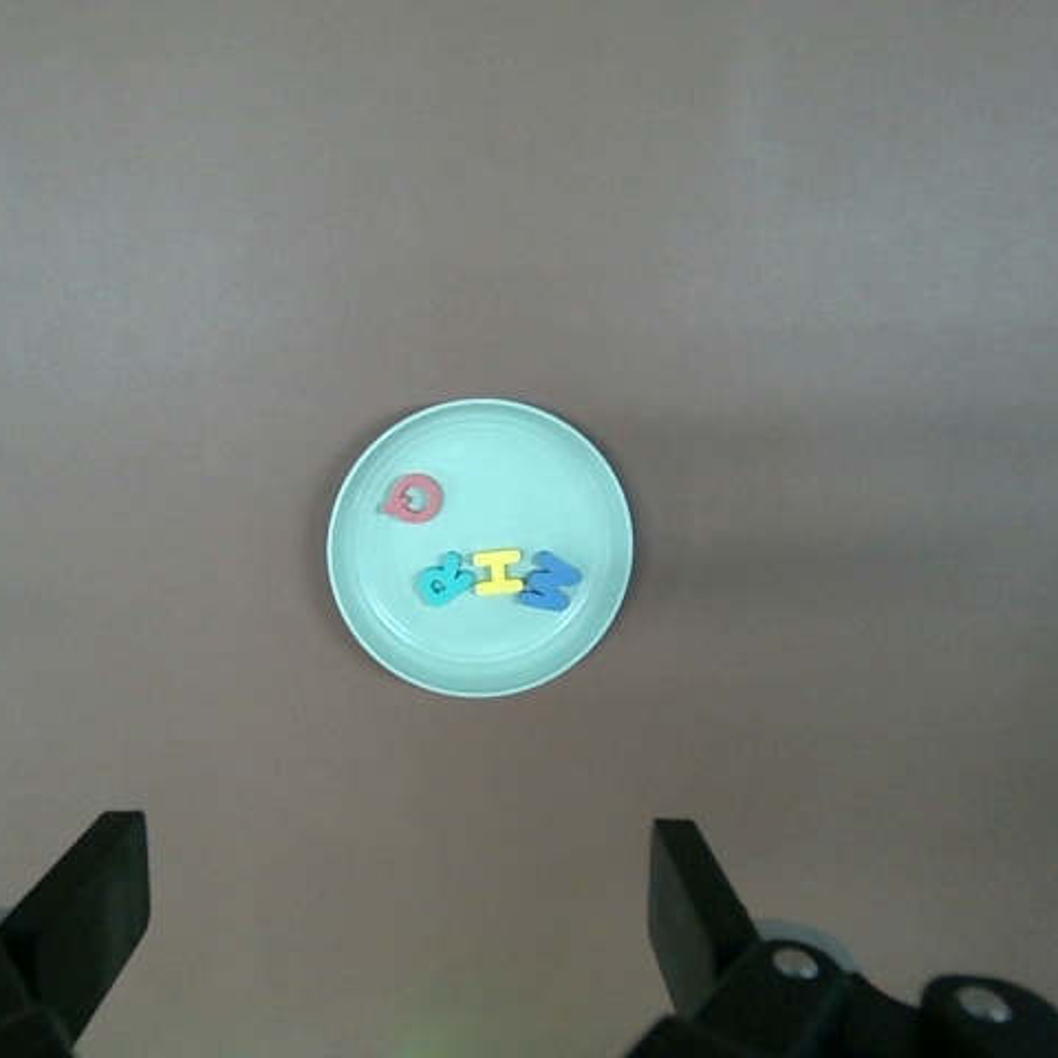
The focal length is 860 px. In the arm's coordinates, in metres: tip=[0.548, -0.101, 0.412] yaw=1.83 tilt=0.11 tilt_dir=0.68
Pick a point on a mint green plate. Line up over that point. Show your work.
Mint green plate: at (527, 486)
Going straight down, the gripper lands at: (411, 519)
Error right in the picture ≈ 0.078 m
Error up in the picture ≈ 0.021 m
Picture right, in the arm's axes = (cos(yaw), sin(yaw)) = (cos(1.83), sin(1.83)) = (-0.256, 0.967)
Picture up, in the arm's axes = (-sin(yaw), cos(yaw)) = (-0.967, -0.256)
Move = error right · picture right + error up · picture up = 0.078 · (-0.256, 0.967) + 0.021 · (-0.967, -0.256) = (-0.040, 0.070) m
Goal = tip + move = (0.548, -0.101) + (-0.040, 0.070) = (0.508, -0.031) m
Length of the move = √((-0.040)² + 0.070²) = 0.081 m
Lined up before moving (within 0.02 m)? 0.081 ≥ 0.02, so no
